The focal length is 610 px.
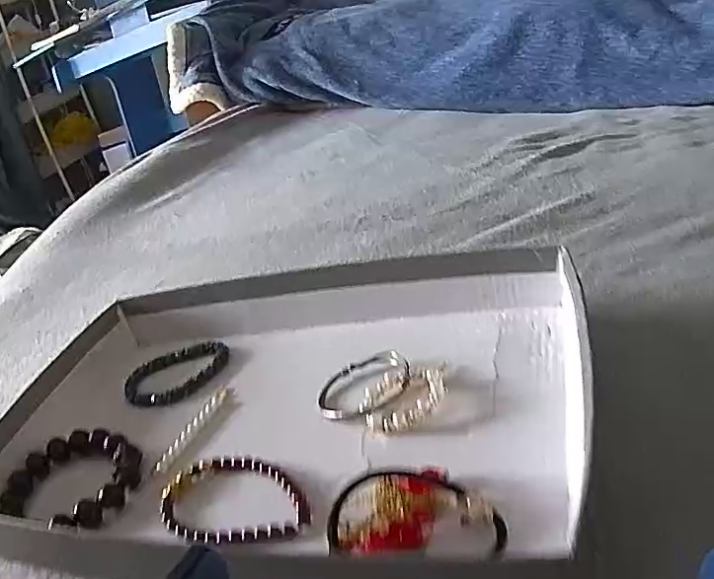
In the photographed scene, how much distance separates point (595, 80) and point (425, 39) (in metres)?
0.29

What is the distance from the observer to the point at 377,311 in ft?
1.12

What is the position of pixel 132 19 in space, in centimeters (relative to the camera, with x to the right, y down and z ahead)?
(-63.2, -75.3, 147.9)

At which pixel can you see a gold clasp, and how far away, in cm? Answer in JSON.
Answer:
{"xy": [185, 484], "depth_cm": 25.9}

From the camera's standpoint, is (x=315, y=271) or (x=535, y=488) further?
(x=315, y=271)

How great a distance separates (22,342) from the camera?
48.0 centimetres

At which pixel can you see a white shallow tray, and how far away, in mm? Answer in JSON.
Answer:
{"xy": [582, 410], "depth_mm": 192}

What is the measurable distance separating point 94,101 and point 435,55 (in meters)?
1.70

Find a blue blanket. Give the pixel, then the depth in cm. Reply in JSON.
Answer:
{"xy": [622, 8], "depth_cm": 77.8}

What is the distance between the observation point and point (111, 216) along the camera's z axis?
715 mm

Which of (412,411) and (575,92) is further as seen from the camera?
(575,92)

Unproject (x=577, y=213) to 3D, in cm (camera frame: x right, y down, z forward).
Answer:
(16.3, -6.1, 43.5)

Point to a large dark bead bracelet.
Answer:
[73,479]

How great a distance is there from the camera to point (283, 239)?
0.52m

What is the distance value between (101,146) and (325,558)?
2.21 m

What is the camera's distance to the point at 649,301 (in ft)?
1.01

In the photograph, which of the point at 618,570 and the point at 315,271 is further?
the point at 315,271

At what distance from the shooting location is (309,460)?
257 millimetres

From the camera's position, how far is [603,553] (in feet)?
0.58

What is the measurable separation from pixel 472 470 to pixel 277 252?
313 millimetres

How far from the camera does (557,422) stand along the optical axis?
9.27 inches

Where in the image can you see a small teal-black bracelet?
(179, 374)
